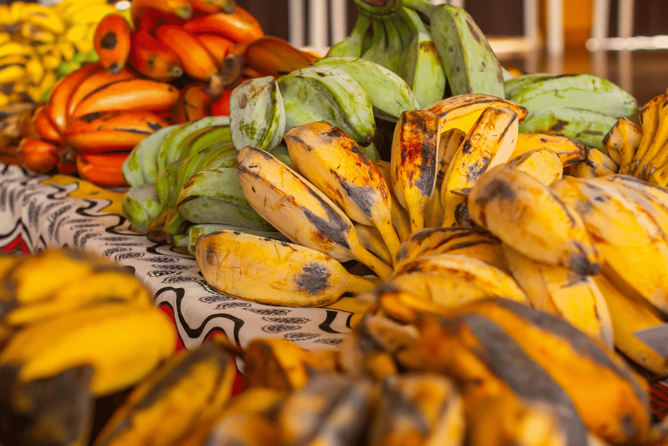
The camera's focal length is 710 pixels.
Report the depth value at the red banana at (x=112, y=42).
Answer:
roughly 98.2 cm
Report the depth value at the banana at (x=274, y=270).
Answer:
roughly 56.3 cm
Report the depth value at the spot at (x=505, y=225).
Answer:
roughly 44.4 cm
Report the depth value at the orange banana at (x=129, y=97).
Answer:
roughly 101.9 cm
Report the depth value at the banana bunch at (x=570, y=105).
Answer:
roughly 73.7 cm
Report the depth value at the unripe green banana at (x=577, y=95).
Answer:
roughly 73.7 cm
